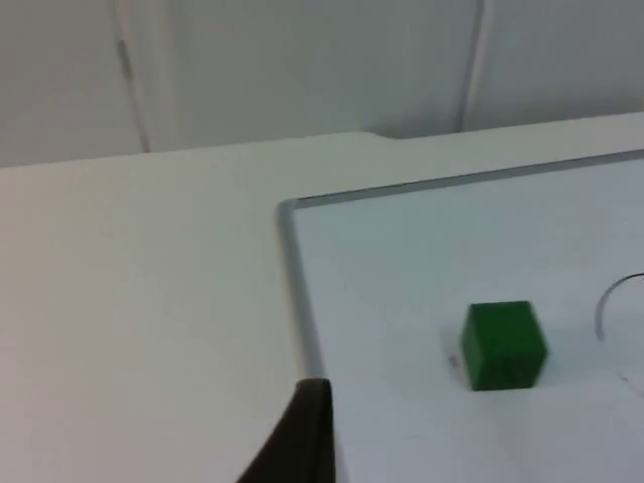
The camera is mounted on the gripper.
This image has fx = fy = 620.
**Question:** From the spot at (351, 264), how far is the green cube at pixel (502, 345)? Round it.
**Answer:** roughly 18 cm

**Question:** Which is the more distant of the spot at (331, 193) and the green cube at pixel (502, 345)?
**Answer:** I think the spot at (331, 193).

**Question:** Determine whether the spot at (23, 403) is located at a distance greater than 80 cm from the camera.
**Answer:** no

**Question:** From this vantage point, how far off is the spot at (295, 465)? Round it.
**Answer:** I'd say 9 cm.

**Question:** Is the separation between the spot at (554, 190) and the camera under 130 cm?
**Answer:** yes

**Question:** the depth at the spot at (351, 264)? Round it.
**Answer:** Somewhere near 59 cm.

